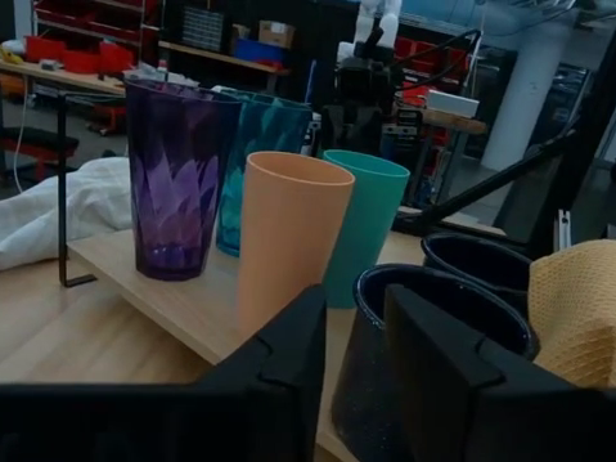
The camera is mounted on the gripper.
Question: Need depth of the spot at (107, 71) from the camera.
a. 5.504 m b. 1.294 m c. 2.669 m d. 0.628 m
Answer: c

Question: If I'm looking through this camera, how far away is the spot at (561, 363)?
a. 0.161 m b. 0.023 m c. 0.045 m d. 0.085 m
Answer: a

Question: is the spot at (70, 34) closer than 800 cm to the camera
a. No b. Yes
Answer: b

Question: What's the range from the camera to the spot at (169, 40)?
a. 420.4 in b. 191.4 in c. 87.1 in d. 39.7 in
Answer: b

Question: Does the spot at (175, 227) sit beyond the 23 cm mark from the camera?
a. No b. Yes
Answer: b

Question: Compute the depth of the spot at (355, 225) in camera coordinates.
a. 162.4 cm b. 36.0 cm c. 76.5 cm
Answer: b

